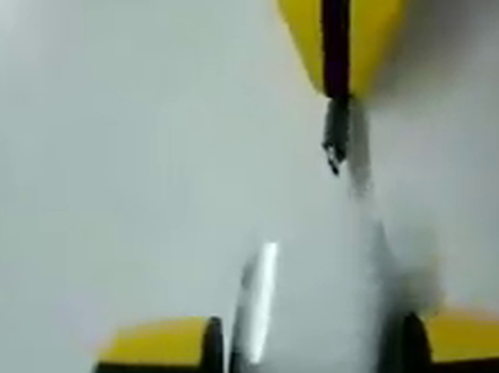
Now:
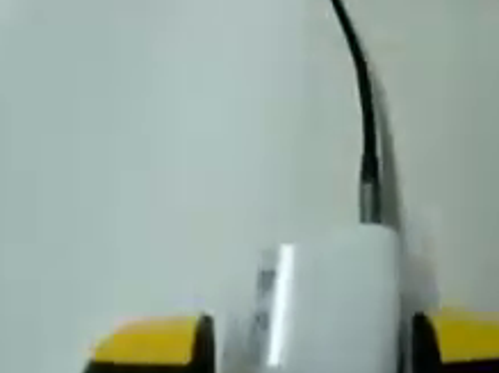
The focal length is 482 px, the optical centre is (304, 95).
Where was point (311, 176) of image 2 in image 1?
[301, 174]
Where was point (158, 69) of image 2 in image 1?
[152, 91]
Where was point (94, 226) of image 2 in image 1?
[104, 248]
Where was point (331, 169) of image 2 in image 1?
[321, 165]
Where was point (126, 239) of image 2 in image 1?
[133, 257]
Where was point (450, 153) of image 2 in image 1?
[439, 133]
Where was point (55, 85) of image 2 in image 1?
[60, 120]
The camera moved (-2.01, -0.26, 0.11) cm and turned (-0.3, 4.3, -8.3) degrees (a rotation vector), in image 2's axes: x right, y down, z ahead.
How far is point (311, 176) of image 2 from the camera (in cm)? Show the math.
Match in image 1: (301, 174)
Lens distortion: small
Without the rotation = (301, 174) rotated by (0.3, -4.3, 8.3) degrees = (254, 168)
Shift in x = 254 - 311 = -57 px
Pixels from centre = 254 - 304 = -50 px
Depth = (focal length · move right - pixels from centre · move ahead) / shift = (482 · (-2.01) - (-50) · 0.11) / (-57) = (-968.82 - (-5.5)) / (-57) = -963.32 / (-57) = 16.9 cm
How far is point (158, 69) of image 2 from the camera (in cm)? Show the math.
Match in image 1: (152, 91)
Lens distortion: too large to triangulate
Estimated depth ≈ 21.4 cm
